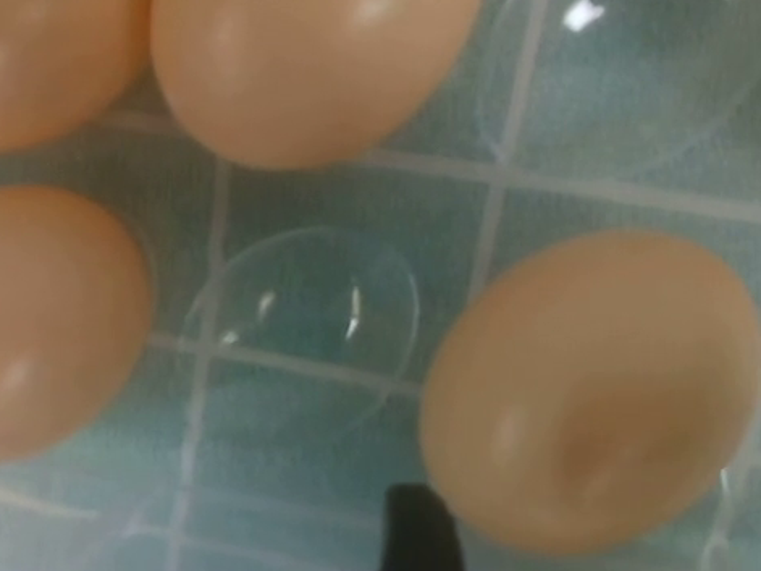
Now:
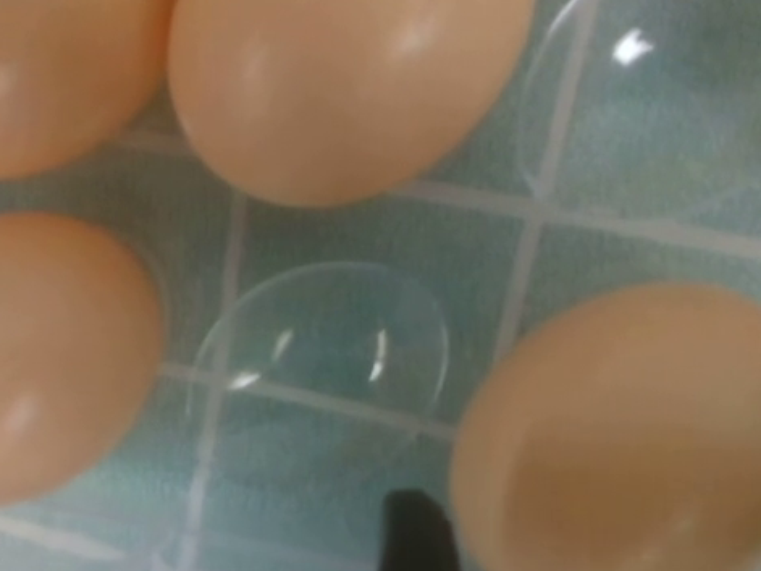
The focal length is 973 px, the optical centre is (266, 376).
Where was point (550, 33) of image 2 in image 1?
[507, 4]
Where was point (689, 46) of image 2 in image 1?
[636, 16]
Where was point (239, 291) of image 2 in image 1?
[224, 260]
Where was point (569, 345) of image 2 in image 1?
[526, 287]
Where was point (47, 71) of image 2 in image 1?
[39, 47]
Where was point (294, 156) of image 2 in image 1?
[268, 118]
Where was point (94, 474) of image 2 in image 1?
[90, 442]
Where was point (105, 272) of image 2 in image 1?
[96, 238]
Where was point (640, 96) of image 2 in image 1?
[593, 65]
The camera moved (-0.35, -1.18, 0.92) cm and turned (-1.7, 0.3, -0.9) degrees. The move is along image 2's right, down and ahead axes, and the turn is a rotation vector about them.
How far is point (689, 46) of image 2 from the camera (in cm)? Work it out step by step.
Same point in image 1: (636, 16)
Lens distortion: small
Corrected for the turn = (636, 16) rotated by (1.7, -0.3, 0.9) degrees = (640, -11)
Parallax in y = -11 − 46 = -57 px
Pixels from centre = -11 − 376 = -387 px
Depth = (focal length × move down − pixels from centre × move ahead) / parallax = (973 × (-1.18) − (-387) × 0.92) / (-57) = (-1148.14 − (-356.04)) / (-57) = -792.1 / (-57) = 13.9 cm
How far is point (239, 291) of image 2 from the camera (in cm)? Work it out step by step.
Same point in image 1: (224, 260)
Lens distortion: small
Corrected for the turn = (224, 260) rotated by (1.7, -0.3, 0.9) degrees = (221, 230)
Parallax in y = 230 − 291 = -61 px
Pixels from centre = 230 − 376 = -146 px
Depth = (focal length × move down − pixels from centre × move ahead) / parallax = (973 × (-1.18) − (-146) × 0.92) / (-61) = (-1148.14 − (-134.32)) / (-61) = -1013.82 / (-61) = 16.6 cm
